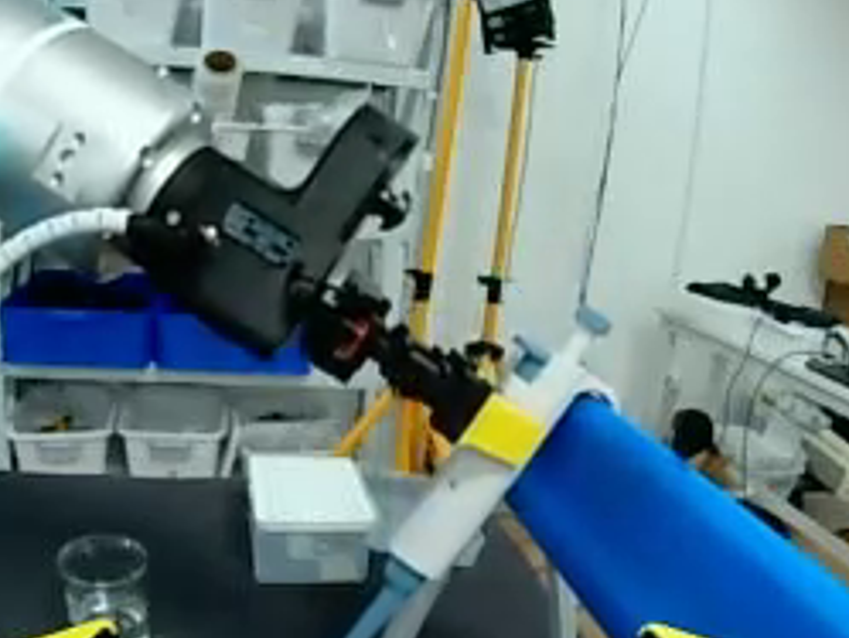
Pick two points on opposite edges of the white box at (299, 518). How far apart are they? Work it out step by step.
Physical size ≈ 10.8 cm
Opposite edges: (250, 518), (376, 518)
Size in pixels = 376 − 250 = 126 px
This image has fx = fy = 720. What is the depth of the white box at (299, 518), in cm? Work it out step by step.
Depth = focal length × physical size / size in pixels = 720 × 10.8 / 126 = 61.7 cm
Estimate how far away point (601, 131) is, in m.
2.472
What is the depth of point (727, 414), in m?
2.906
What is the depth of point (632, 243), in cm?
265.7
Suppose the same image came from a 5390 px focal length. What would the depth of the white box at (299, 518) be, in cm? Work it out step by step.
Depth = focal length × physical size / size in pixels = 5390 × 10.8 / 126 = 462.0 cm
